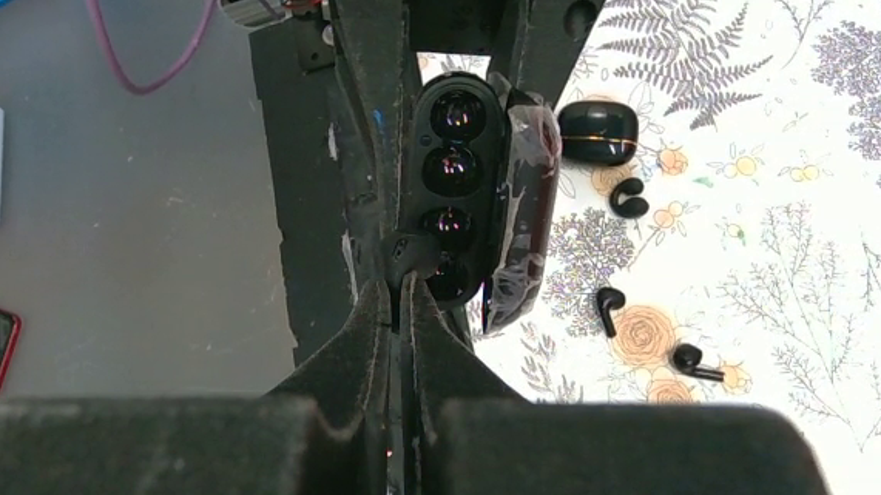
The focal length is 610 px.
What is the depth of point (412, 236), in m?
0.15
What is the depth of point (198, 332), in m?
0.47
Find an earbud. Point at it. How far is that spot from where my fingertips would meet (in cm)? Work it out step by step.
Where the fingertips would meet: pixel (399, 291), depth ~ 14.9 cm
Earbud: pixel (631, 207), depth ~ 39.1 cm
Forward = object depth - fingertip depth = 39.1 - 14.9 = 24.2 cm
Right of the fingertips ~ 14.8 cm
Down from the fingertips ~ -2.3 cm
Distance = sqrt(forward**2 + right**2 + down**2) = sqrt(24.2**2 + 14.8**2 + (-2.3)**2) = 28.5 cm
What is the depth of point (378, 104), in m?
0.16
